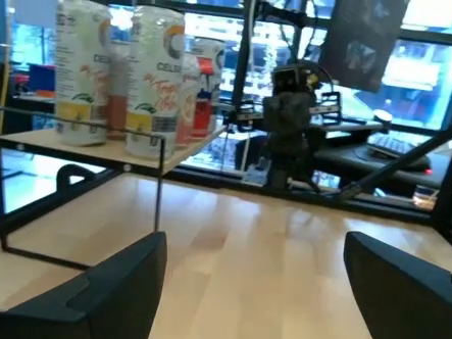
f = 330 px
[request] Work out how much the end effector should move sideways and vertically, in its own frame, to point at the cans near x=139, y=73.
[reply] left 3.8 inches, then up 2.0 inches
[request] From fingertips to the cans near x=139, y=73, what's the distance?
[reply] around 11.1 inches
